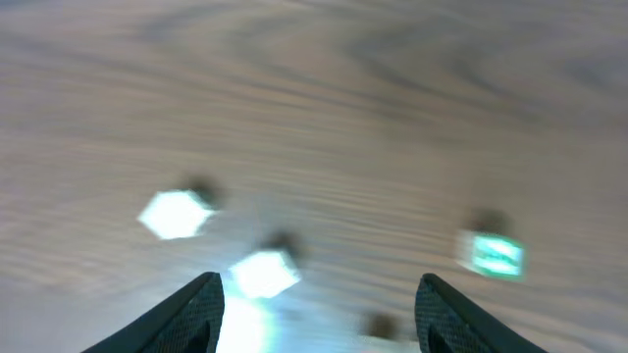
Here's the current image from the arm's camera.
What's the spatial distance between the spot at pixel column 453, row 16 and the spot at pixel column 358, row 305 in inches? about 11.0 in
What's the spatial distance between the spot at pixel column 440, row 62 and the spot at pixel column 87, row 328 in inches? about 16.3 in
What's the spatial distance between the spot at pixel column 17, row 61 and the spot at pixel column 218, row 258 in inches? about 11.1 in
